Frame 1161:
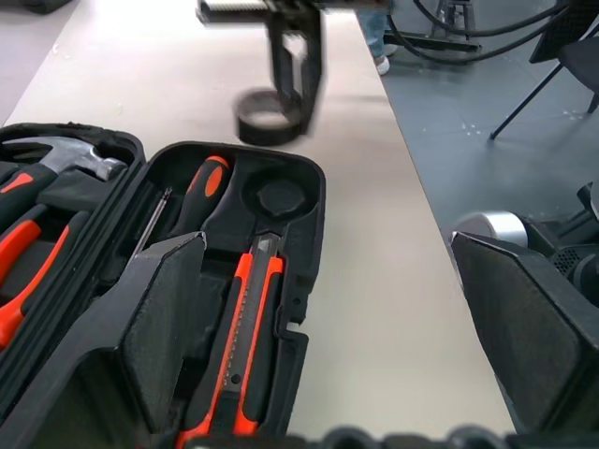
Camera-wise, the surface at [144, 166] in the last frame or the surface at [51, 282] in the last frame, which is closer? The surface at [51, 282] in the last frame.
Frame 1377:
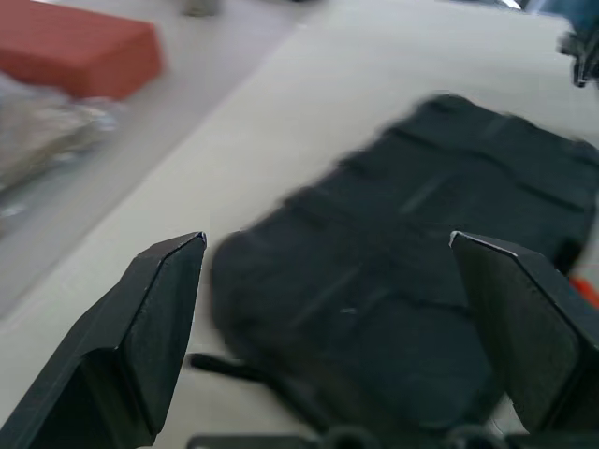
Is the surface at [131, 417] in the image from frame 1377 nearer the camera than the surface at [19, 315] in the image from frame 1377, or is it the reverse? The surface at [131, 417] in the image from frame 1377.
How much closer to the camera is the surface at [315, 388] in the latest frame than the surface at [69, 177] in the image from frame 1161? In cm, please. 10.8 centimetres.
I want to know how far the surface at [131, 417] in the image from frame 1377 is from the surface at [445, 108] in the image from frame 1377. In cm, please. 35.1 centimetres.
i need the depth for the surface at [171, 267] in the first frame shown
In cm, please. 7.9 centimetres.
